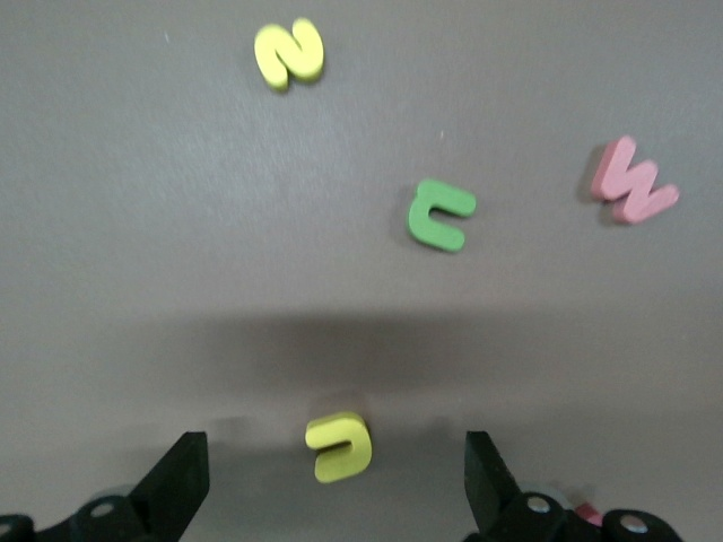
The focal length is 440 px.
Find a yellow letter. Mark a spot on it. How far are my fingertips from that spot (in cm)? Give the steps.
Where the fingertips would meet: pixel (337, 441), depth ≈ 16.4 cm
Yellow letter: pixel (279, 51), depth ≈ 15.9 cm
Ahead = object depth - fingertip depth = 15.9 - 16.4 = -0.5 cm
Right of the fingertips ≈ -2.1 cm
Down from the fingertips ≈ -14.4 cm
Distance = √(ahead² + right² + down²) = √((-0.5)² + (-2.1)² + (-14.4)²) = 14.6 cm
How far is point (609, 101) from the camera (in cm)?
18.1
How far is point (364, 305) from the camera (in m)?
0.175
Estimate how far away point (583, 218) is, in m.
0.183
